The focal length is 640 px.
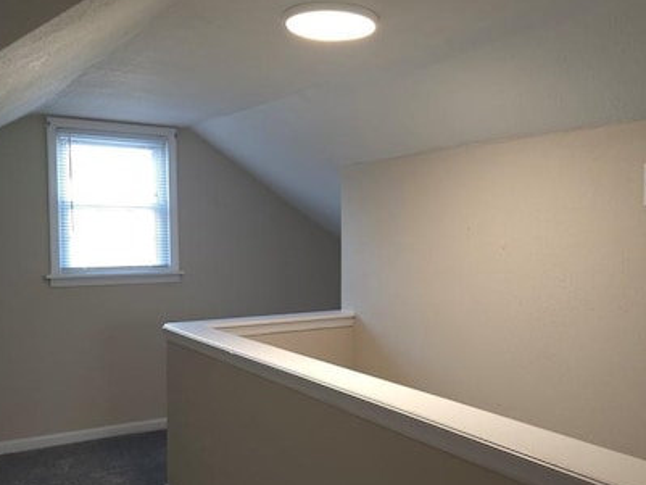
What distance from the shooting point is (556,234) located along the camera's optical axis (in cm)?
274

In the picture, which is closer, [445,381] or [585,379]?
[585,379]

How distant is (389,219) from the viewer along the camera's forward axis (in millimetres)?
3711

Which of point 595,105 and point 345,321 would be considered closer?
point 595,105

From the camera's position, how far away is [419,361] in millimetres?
3515

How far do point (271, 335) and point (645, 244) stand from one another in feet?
6.40

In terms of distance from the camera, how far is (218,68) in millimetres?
2978

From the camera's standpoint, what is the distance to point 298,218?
16.9ft

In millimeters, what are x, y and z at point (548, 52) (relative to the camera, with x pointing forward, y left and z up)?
(2303, -816, 684)

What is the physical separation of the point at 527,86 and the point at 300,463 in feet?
5.50

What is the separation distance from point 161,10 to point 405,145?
5.21 ft

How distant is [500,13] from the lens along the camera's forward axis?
213 cm

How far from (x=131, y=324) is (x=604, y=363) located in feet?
10.4

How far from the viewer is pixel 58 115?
420cm

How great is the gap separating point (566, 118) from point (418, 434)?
62.9 inches

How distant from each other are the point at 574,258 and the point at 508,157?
0.59 meters

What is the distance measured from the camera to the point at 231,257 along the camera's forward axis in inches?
192

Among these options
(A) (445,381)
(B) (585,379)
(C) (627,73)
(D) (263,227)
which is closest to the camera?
(C) (627,73)

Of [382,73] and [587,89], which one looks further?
[382,73]

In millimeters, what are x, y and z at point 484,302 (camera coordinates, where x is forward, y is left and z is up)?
(3102, -795, -294)

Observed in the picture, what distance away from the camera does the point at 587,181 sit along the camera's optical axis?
2.60 meters

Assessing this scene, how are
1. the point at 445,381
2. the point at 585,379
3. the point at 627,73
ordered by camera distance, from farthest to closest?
the point at 445,381
the point at 585,379
the point at 627,73

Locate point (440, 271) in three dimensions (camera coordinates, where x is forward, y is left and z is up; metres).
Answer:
(3.36, -0.63, -0.16)
